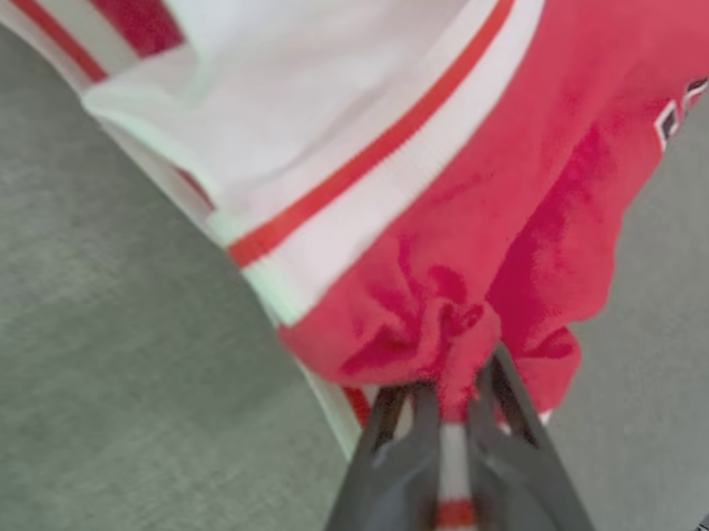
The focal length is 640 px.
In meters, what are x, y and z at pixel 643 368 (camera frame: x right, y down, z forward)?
(0.097, 0.035, 0.208)

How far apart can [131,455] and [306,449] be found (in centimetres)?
3.8

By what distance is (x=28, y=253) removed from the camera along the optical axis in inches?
5.50

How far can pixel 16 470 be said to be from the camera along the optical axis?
0.453ft

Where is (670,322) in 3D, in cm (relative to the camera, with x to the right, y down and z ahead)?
(10.9, 2.0, 21.3)

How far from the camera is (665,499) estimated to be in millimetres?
219

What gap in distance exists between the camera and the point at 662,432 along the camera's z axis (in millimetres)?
215

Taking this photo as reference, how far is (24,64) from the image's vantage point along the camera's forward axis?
0.141 meters

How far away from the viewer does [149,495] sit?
14.7 cm

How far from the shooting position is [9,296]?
138mm

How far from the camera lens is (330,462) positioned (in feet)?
0.532

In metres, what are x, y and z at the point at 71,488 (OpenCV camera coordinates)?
(-0.057, 0.045, 0.141)

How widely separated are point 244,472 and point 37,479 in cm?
4.1

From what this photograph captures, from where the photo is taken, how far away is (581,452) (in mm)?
198

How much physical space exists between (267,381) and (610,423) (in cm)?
11.5

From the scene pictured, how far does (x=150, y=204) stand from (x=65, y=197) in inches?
0.63

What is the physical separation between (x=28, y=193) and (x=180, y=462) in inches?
2.54
